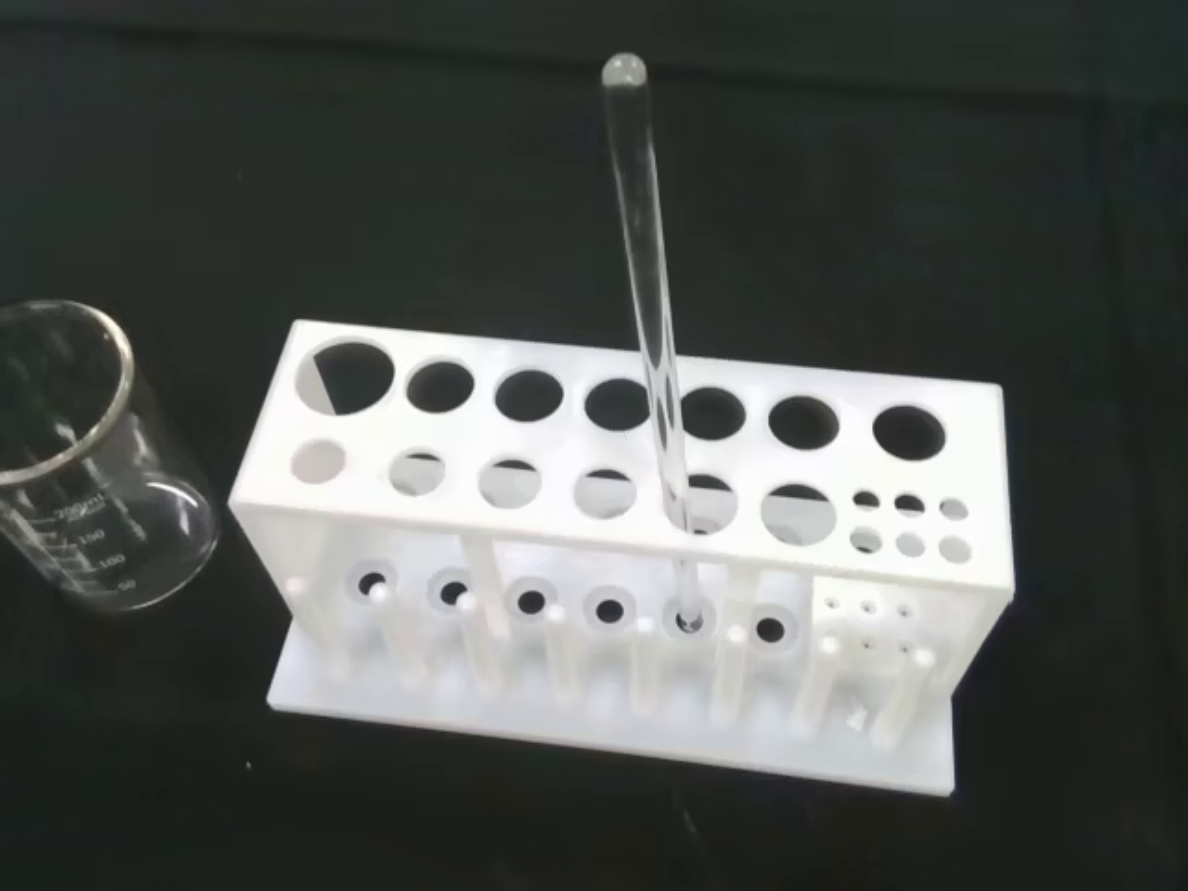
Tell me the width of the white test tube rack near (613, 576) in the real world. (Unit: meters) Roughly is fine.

0.13 m.

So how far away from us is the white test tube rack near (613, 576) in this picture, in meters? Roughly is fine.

0.41 m.

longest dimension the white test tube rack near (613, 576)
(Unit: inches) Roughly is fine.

9 in.

